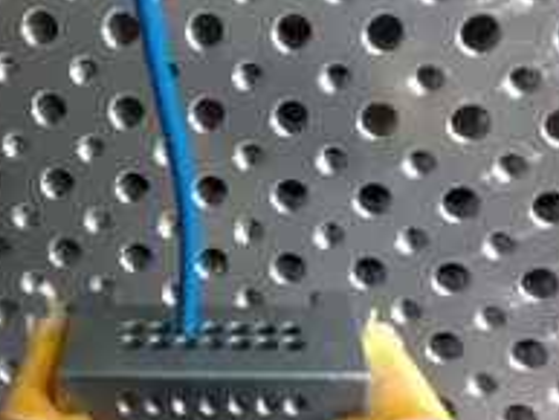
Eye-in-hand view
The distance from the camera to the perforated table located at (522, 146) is 0.204 m.
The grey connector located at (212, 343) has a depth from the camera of 0.119 m.
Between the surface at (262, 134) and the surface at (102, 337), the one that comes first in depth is the surface at (102, 337).
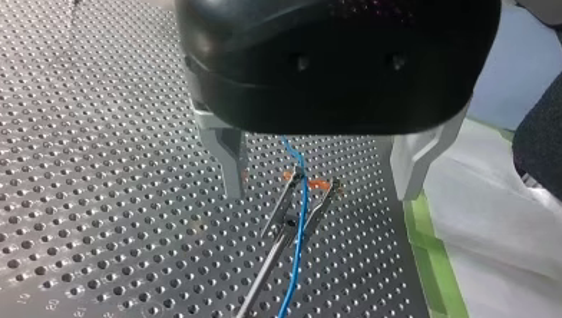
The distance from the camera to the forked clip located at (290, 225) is 0.297 m.
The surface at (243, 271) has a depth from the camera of 0.404 m.
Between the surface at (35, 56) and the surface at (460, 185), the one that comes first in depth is the surface at (35, 56).
